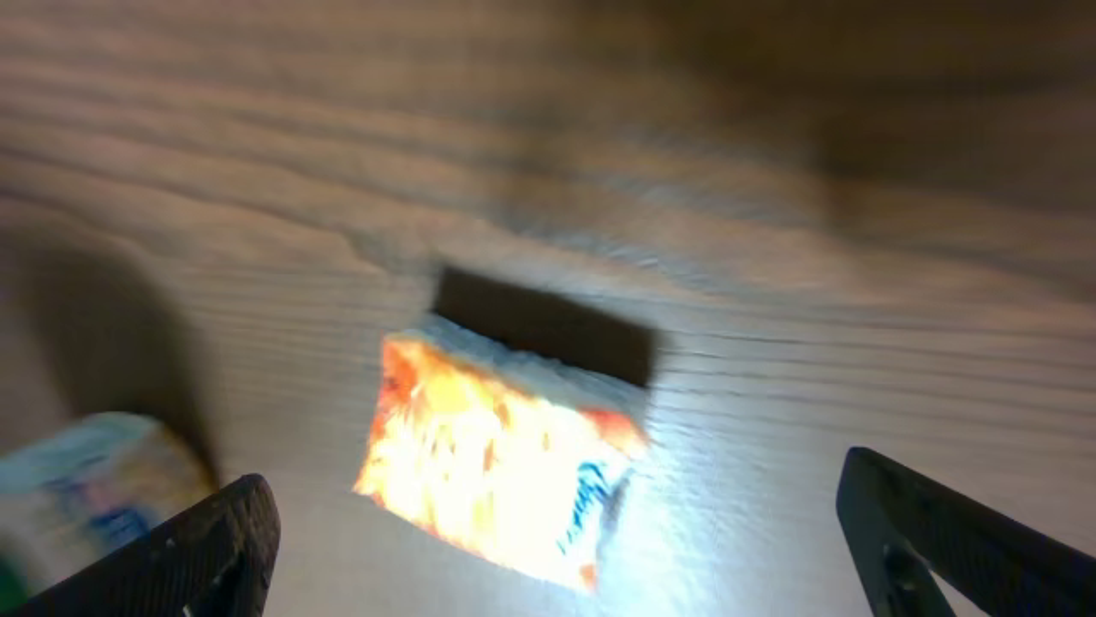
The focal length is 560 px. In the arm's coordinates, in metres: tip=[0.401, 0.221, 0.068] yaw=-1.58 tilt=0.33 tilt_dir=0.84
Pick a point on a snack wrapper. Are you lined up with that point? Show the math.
Snack wrapper: pixel (507, 444)
Where the gripper would land: (593, 399)
Gap right in the picture ≈ -0.020 m
Gap up in the picture ≈ -0.009 m
Picture right, in the arm's axes = (cos(yaw), sin(yaw)) = (cos(-1.58), sin(-1.58)) = (-0.009, -1.000)
Picture up, in the arm's axes = (-sin(yaw), cos(yaw)) = (1.000, -0.009)
Move = gap right * picture right + gap up * picture up = -0.020 * (-0.009, -1.000) + (-0.009) * (1.000, -0.009) = (-0.009, 0.020) m
New position = tip + move = (0.401, 0.221) + (-0.009, 0.020) = (0.392, 0.241) m
Length of the move = sqrt((-0.009)^2 + 0.020^2) = 0.022 m
Lined up (within 0.02 m)? 0.022 >= 0.02, so no
